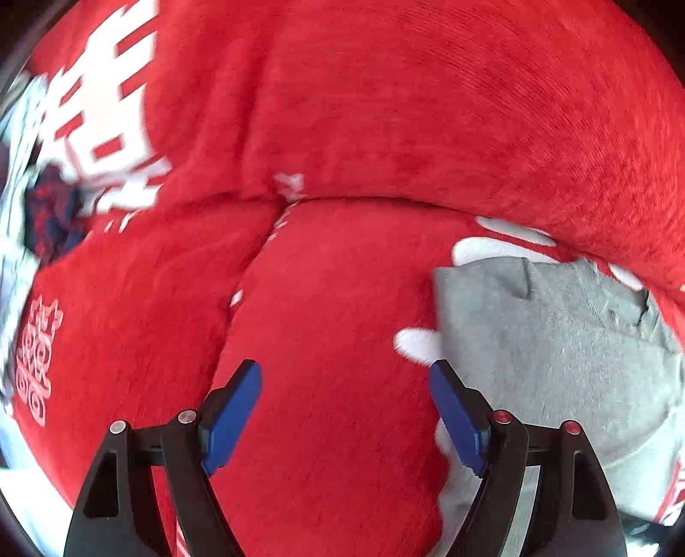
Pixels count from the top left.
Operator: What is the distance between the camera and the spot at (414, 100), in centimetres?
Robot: Approx. 13.2 centimetres.
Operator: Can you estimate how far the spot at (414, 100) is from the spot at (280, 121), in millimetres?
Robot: Approx. 102 millimetres.
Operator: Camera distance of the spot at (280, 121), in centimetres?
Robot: Approx. 17.0 centimetres.
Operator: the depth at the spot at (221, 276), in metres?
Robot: Approx. 0.222 metres.
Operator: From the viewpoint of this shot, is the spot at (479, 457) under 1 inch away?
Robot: No.
